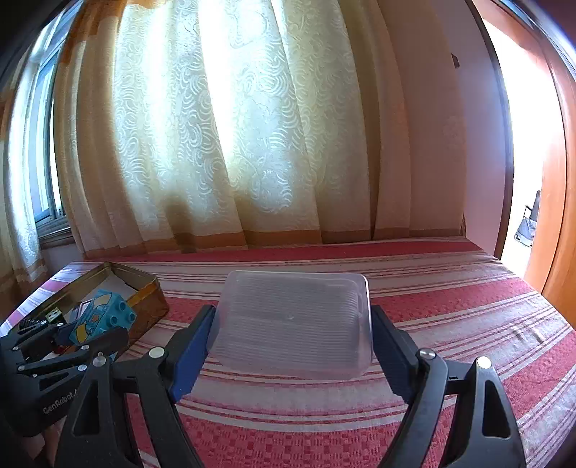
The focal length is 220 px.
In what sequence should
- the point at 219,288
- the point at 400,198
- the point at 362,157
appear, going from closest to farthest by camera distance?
the point at 219,288 → the point at 362,157 → the point at 400,198

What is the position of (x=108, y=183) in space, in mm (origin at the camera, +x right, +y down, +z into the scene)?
(-423, -149, 366)

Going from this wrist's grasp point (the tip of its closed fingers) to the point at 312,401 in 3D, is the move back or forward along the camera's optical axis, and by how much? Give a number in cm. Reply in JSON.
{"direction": "forward", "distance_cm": 2.0}

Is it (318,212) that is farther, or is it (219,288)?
(318,212)

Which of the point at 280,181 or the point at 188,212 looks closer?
the point at 280,181

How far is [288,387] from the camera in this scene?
165 millimetres

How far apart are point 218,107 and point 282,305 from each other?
1.281ft

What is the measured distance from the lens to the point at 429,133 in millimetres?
326

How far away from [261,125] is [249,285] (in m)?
0.325

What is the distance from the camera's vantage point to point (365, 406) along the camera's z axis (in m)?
0.137

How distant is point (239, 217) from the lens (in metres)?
0.432

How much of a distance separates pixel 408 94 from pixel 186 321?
522 millimetres

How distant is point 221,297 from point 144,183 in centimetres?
40.4

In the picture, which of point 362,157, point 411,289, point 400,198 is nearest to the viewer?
point 411,289

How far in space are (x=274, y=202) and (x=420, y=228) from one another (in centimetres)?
32.0

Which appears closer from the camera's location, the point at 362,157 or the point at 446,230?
the point at 362,157

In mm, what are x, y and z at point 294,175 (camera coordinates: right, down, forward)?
(7, -129, 377)

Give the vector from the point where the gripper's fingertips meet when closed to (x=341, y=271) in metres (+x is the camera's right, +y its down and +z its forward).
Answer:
(0.078, 0.001, 0.213)

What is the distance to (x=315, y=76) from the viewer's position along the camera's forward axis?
0.319 metres

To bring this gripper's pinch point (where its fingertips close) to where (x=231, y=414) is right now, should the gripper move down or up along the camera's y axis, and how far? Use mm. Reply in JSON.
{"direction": "down", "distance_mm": 99}

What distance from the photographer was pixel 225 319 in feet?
0.343

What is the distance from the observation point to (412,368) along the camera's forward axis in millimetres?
62

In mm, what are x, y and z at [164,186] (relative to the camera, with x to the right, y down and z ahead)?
(-281, -138, 422)

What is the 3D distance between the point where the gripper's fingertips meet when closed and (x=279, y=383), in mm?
93

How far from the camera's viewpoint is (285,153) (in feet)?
1.178

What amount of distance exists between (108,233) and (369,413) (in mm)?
635

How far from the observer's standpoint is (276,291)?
0.368 feet
